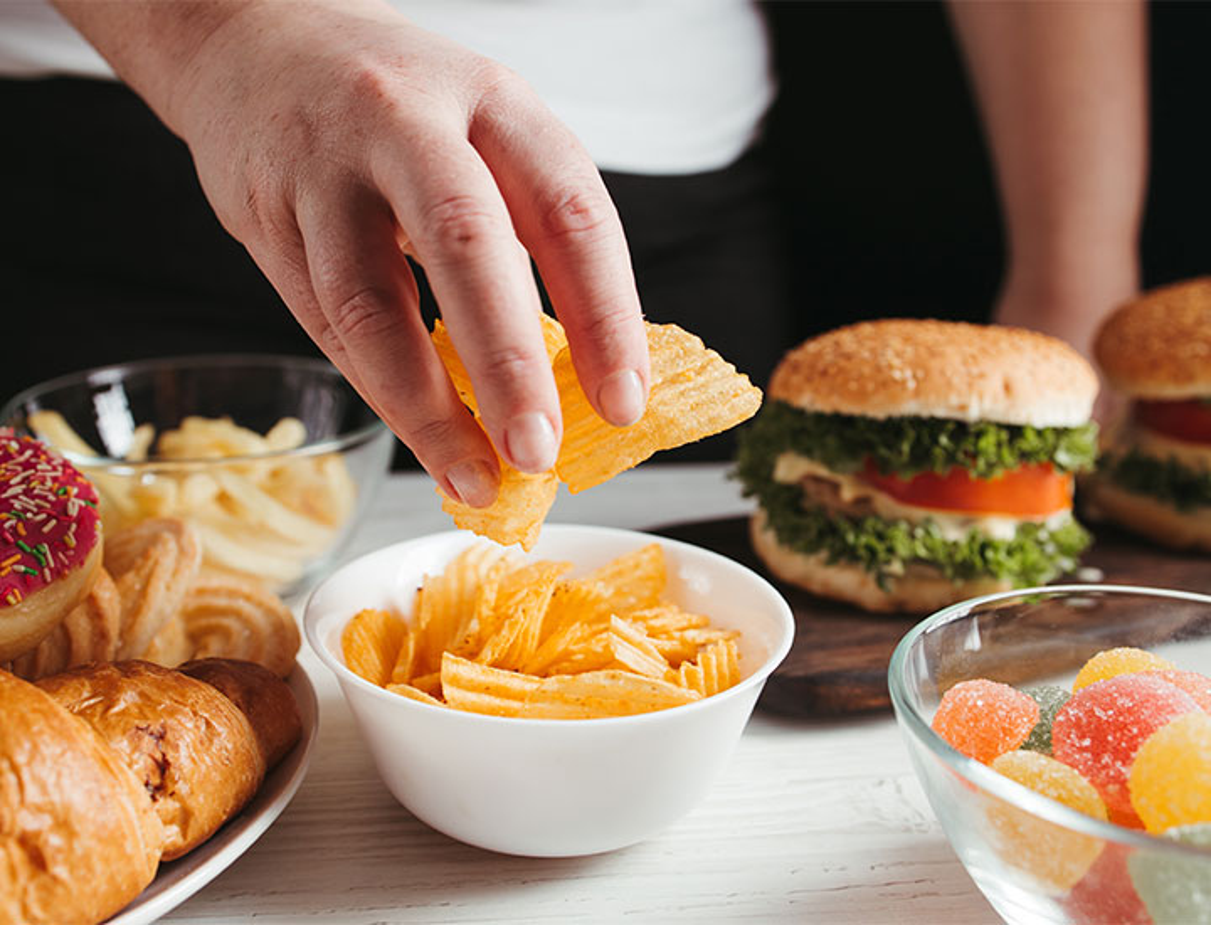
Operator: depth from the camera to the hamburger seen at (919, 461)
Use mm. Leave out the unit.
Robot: 580
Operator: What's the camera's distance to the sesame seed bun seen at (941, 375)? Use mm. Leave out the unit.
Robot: 572
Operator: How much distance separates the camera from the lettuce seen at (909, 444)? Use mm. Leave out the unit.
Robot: 574
